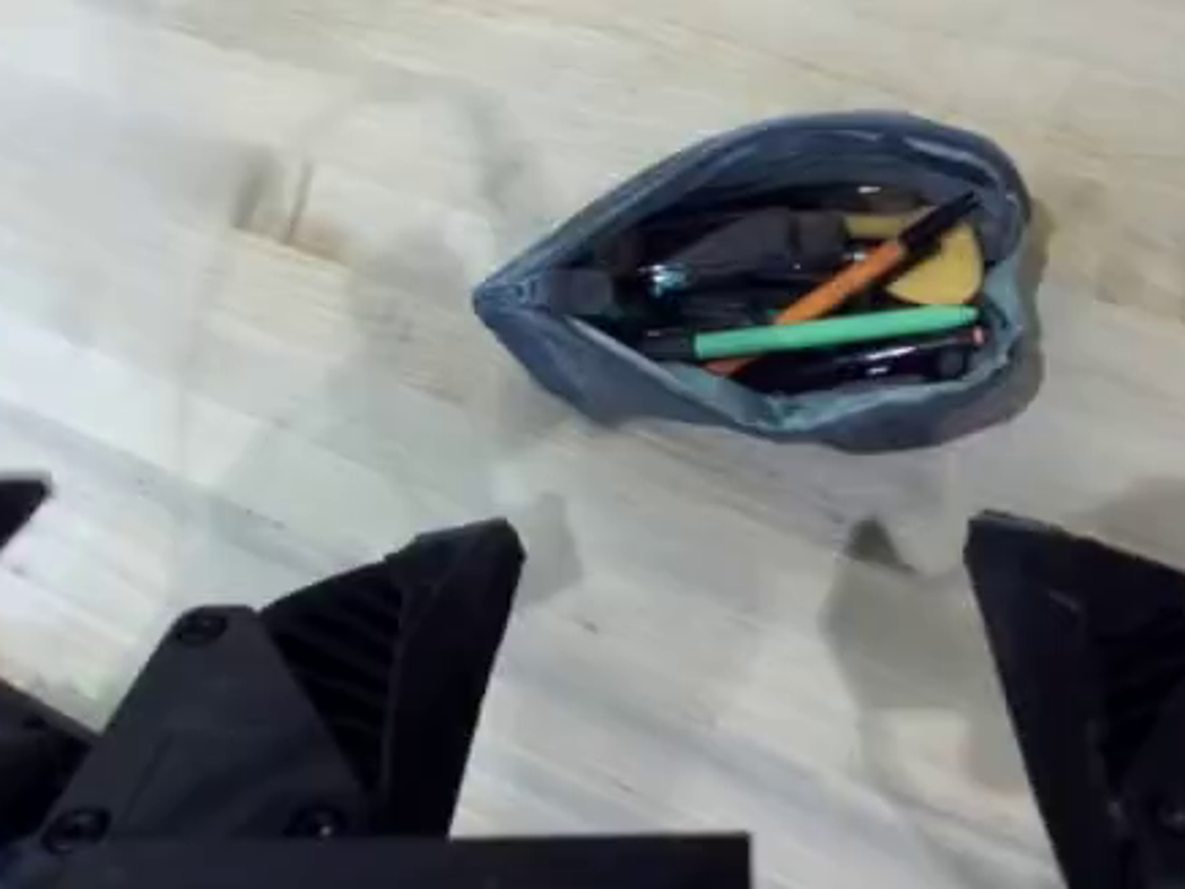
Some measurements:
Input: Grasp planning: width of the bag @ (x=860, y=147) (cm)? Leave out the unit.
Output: 10.8
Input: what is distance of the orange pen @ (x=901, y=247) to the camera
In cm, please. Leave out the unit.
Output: 38.9
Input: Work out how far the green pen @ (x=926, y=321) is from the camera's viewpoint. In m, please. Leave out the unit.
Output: 0.393
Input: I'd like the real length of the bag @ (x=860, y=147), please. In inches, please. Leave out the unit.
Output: 8.4
